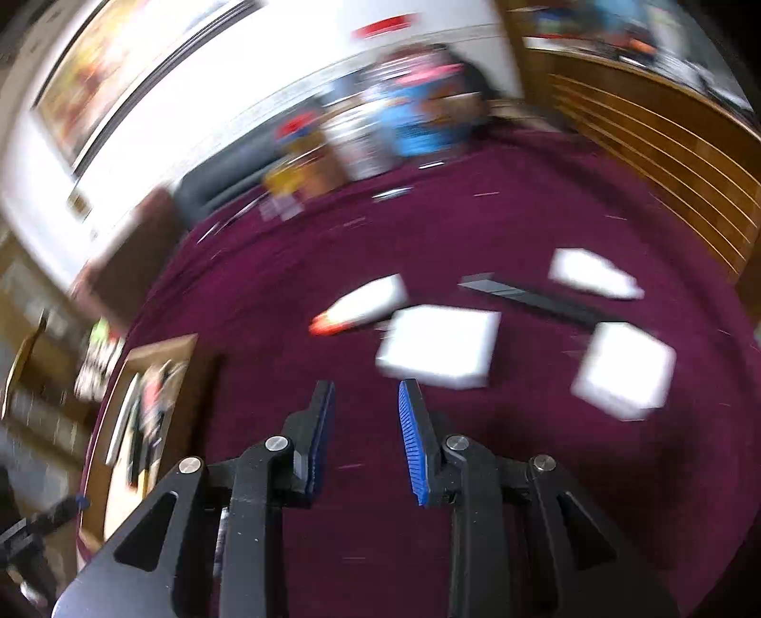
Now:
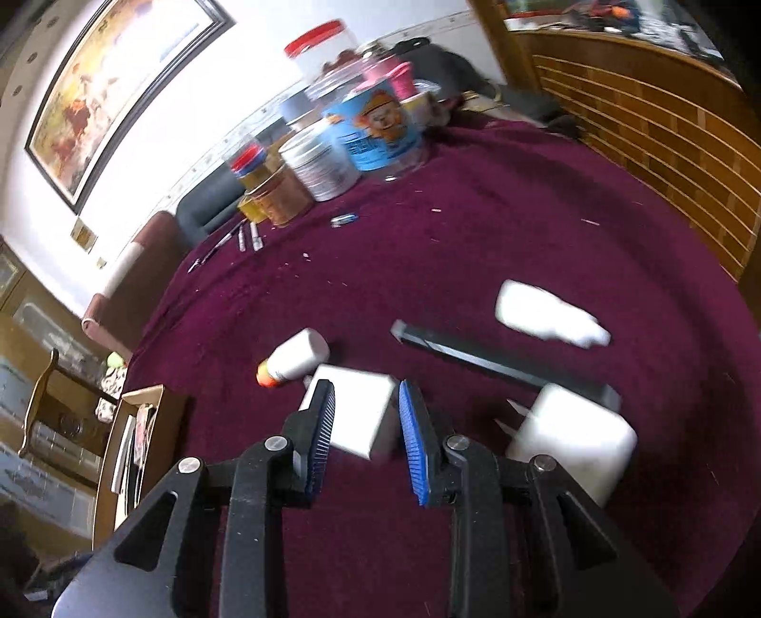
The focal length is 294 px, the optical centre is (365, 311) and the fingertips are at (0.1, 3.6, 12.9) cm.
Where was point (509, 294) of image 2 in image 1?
[569, 257]
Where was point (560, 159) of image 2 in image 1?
[595, 168]
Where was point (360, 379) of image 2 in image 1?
[457, 316]
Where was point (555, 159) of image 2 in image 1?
[590, 166]
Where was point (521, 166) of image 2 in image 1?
[561, 169]
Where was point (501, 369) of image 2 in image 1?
[565, 311]
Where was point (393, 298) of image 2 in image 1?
[456, 259]
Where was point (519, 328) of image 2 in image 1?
[569, 285]
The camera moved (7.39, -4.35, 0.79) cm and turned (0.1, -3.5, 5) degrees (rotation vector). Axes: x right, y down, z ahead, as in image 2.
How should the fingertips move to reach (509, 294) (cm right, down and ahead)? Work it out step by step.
Match in image 1: (569, 257)
Lens distortion: too large to triangulate
Depth ≈ 15.5 cm
Right of the camera ≈ 8.3 cm
Down from the camera ≈ -1.0 cm
Offset = (right, down, depth) - fingertips = (8.3, -1.0, 15.5) - (0.1, 3.6, 12.9) = (8.2, -4.6, 2.6) cm
Between the fingers? no
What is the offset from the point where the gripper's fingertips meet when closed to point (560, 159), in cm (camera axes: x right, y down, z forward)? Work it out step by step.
Match in image 1: (595, 168)
Lens distortion: too large to triangulate
Depth ≈ 19.8 cm
Right of the camera ≈ 18.0 cm
Down from the camera ≈ -13.9 cm
Offset = (right, down, depth) - fingertips = (18.0, -13.9, 19.8) - (0.1, 3.6, 12.9) = (17.9, -17.5, 6.9) cm
Between the fingers? no
